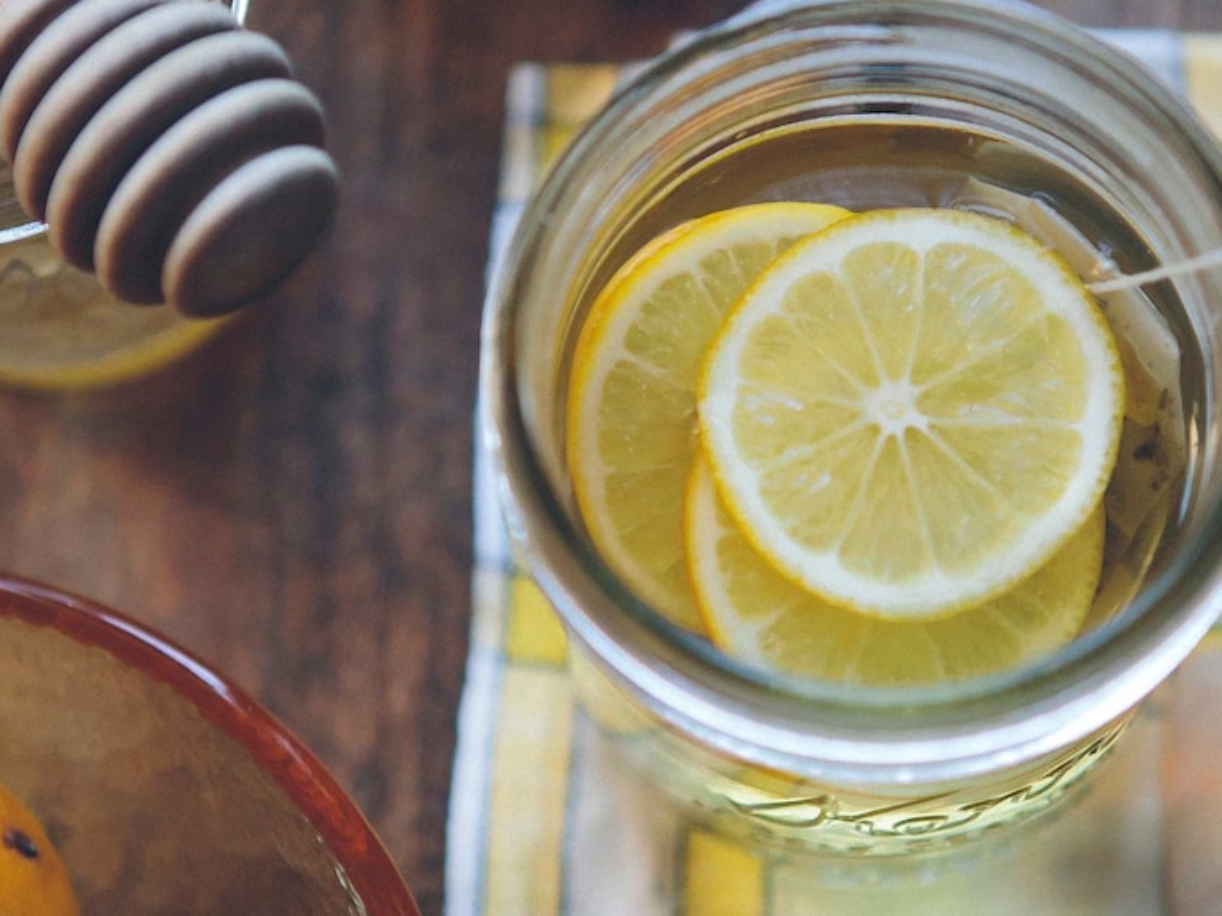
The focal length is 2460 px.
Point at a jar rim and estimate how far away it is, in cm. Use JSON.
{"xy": [904, 711], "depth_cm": 25.3}
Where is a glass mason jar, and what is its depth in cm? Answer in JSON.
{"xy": [904, 147], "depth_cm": 30.5}
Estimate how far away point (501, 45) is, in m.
0.375
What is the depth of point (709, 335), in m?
0.291
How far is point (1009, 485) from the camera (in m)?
0.279
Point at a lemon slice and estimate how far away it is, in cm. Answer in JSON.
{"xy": [913, 410], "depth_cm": 28.4}
